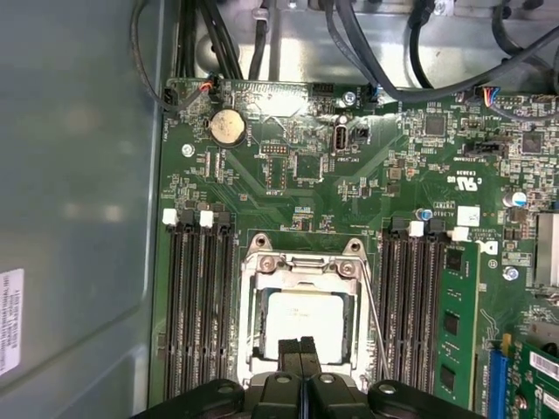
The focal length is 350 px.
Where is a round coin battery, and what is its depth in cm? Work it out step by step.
Pixel: (226, 127)
Endpoints: (215, 112), (240, 141)
Apparent size = √((240 - 215)² + (141 - 112)²) = 38 px
Real size ≈ 2.3 cm
Depth = focal length × real size / apparent size = 350 × 2.3 / 38 = 21.2 cm
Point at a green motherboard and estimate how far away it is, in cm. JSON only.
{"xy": [288, 200], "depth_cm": 20.6}
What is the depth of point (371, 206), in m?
0.205
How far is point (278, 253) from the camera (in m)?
0.201
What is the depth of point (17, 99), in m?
0.097
